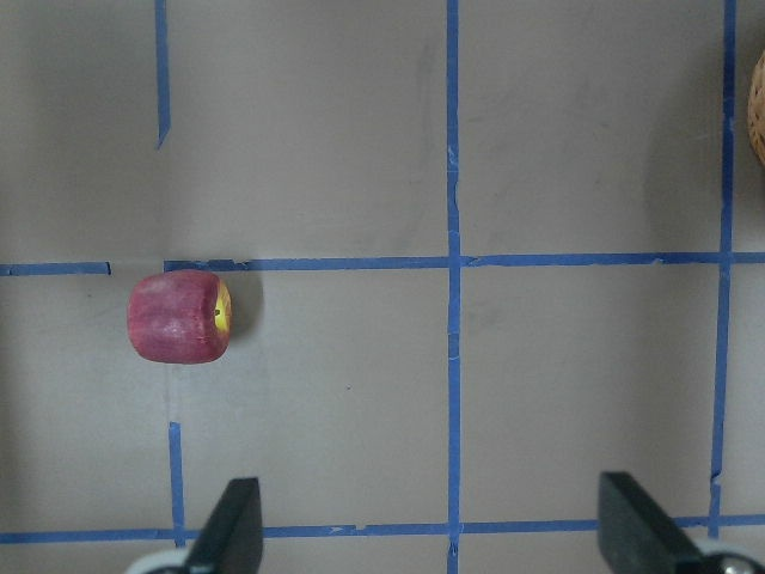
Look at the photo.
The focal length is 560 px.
Q1. If the hand keeps moving straight where it points, how far until the fingertips are level with the red apple?
A1. The approach depth from the fingertips to the red apple is about 25.4 cm.

Q2. In which lateral direction, left or right, does the red apple sit relative to the gripper?
A2. The side of the gripper that the red apple is on is the left.

